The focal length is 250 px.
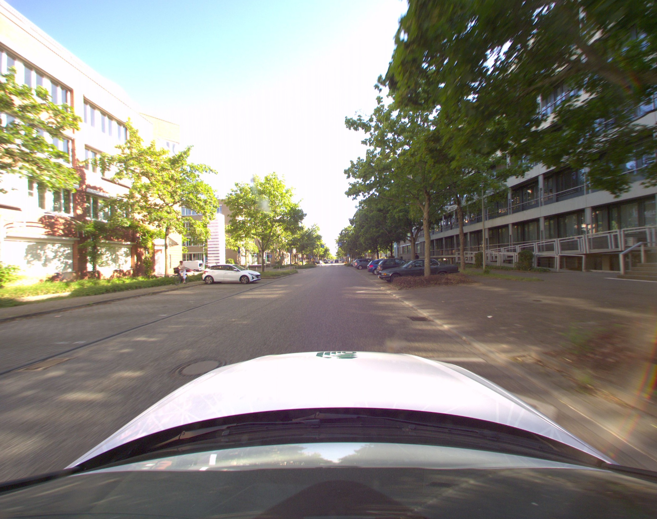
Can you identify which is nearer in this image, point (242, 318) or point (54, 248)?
point (242, 318)

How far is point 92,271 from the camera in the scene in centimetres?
1777

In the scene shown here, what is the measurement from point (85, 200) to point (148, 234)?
467 centimetres

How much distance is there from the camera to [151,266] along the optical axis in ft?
71.7

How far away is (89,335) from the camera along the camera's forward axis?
5613mm

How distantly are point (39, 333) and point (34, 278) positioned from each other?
13602mm

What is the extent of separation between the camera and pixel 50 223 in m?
15.2

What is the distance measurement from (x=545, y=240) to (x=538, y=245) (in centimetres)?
298

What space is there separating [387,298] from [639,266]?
12.1 metres

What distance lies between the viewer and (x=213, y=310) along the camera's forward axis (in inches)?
321

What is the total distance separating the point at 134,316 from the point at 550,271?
20.8 m

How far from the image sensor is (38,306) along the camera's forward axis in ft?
31.0

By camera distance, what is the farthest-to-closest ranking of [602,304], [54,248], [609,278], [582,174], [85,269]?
[85,269] > [54,248] > [609,278] > [582,174] > [602,304]

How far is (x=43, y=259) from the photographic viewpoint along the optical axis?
15005mm

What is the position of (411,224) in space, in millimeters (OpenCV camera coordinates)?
(9623, -4036, 30241)

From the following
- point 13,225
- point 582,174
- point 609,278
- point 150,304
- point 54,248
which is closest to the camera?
point 582,174

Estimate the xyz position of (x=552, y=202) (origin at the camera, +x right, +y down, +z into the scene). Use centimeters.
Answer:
(1890, -473, 2116)

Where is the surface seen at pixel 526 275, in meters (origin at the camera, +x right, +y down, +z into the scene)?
(11.17, 0.98, 14.20)

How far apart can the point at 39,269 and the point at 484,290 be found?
951 inches

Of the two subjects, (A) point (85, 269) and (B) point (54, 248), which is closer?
(B) point (54, 248)

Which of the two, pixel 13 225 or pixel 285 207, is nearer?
pixel 13 225

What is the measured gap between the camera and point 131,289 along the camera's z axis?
48.6 feet

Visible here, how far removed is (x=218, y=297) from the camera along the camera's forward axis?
11.6 metres
